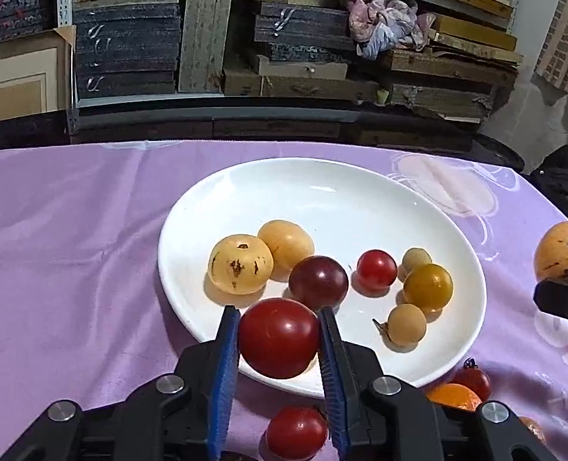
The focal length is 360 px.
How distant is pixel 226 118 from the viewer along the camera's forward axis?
136.4 centimetres

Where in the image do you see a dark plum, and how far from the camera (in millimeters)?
[317, 282], 236 millimeters

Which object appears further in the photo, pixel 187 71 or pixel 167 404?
pixel 187 71

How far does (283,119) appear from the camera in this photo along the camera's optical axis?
1417 mm

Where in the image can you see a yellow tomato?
(428,288)

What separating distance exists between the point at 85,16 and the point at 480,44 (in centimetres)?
157.1

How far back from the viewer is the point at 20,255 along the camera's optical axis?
0.861 ft

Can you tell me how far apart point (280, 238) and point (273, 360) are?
0.534 feet

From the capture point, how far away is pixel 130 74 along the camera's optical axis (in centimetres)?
115.9

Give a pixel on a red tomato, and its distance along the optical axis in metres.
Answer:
(279, 337), 0.106 metres

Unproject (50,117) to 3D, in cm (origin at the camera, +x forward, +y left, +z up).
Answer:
(51.1, 40.5, 19.5)

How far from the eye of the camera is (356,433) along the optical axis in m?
0.07

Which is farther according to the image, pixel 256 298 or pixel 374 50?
pixel 374 50

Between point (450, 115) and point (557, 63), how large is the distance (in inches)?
23.27

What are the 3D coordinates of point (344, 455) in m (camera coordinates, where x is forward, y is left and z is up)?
(0.068, -0.013, -0.050)

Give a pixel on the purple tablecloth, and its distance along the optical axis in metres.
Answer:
(13, 248), 0.267 metres

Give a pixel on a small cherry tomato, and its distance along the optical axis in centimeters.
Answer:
[376, 270], 26.6 centimeters

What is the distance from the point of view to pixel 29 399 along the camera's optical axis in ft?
0.56

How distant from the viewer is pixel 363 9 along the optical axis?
3.876ft

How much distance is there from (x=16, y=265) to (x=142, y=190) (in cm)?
15.7

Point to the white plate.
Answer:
(325, 189)

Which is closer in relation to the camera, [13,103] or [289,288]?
[289,288]

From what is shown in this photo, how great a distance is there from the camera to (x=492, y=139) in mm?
1571
